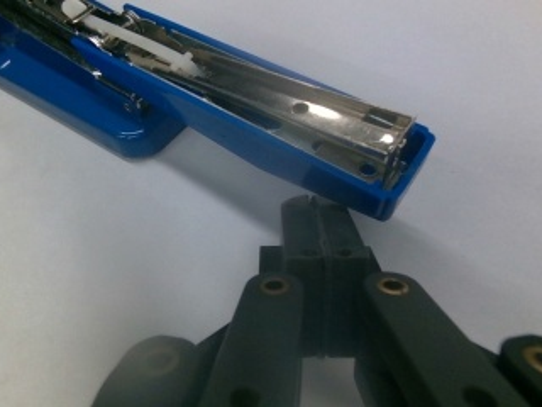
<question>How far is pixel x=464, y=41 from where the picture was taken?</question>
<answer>0.160 m.</answer>
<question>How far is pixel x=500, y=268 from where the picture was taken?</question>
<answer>0.108 m.</answer>
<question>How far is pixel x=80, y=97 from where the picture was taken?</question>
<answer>0.136 m.</answer>
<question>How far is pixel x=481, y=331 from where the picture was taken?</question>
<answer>0.099 m.</answer>
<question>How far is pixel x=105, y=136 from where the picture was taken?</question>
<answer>0.131 m.</answer>
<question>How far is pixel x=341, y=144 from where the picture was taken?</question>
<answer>0.088 m.</answer>
